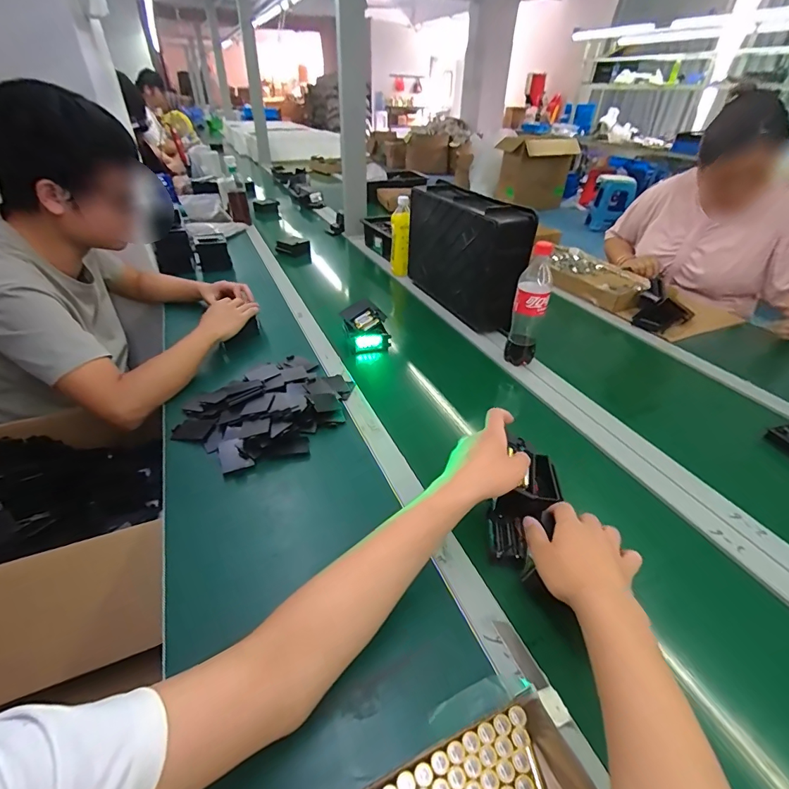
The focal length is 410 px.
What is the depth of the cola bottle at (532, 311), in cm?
81.1
